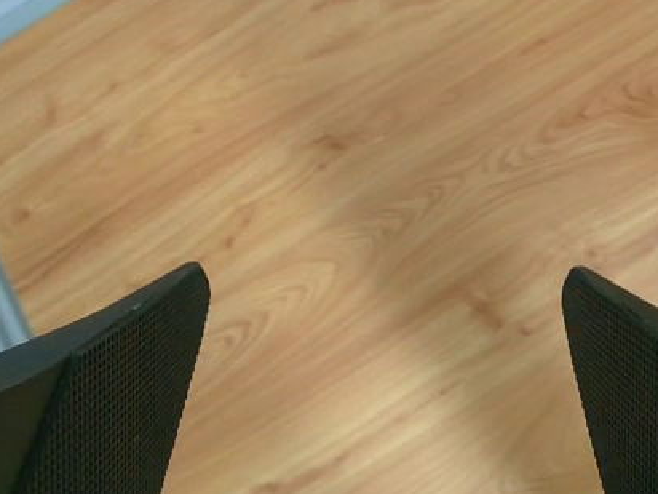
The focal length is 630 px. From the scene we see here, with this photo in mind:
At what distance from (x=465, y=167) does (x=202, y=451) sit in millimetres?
300

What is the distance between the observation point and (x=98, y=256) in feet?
1.739

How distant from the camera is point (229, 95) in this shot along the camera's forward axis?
523mm

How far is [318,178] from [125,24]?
0.223 metres

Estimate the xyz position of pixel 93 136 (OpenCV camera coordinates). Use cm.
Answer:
(-19.9, -9.4, 54.1)

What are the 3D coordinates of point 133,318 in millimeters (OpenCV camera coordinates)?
(-34, 12, 114)

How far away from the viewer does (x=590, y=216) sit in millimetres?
461

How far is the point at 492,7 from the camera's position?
1.604ft

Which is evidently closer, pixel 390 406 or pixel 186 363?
pixel 186 363

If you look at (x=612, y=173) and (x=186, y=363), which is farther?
(x=612, y=173)

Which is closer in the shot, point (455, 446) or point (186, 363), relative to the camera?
point (186, 363)

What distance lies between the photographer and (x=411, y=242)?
48.4cm

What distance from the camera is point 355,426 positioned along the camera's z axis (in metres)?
0.480

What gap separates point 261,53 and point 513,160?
0.747ft

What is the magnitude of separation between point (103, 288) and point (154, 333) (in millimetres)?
432

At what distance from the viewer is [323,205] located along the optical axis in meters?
0.500

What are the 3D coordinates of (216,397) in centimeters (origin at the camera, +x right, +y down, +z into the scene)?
(-8.6, 11.5, 50.1)

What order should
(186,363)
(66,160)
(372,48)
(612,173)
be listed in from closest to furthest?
(186,363)
(612,173)
(372,48)
(66,160)

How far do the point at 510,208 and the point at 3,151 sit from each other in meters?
0.430

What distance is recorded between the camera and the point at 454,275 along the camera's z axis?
476mm

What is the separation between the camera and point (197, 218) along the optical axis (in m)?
0.518

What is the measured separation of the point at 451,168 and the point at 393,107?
6.8cm

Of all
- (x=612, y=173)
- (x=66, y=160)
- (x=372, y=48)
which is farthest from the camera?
(x=66, y=160)
